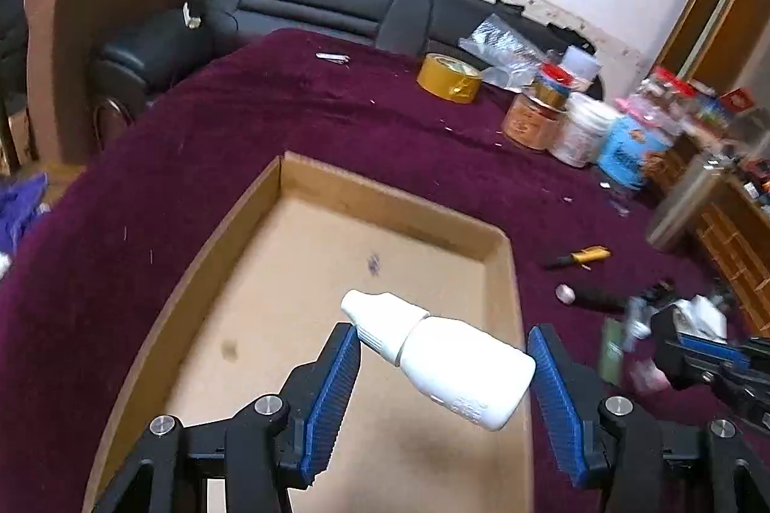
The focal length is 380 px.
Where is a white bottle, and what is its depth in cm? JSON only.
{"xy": [464, 368], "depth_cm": 10.2}
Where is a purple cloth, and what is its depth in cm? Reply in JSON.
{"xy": [433, 158], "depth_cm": 43.8}
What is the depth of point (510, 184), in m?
0.463
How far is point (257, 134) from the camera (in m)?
0.347
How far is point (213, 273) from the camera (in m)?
0.204
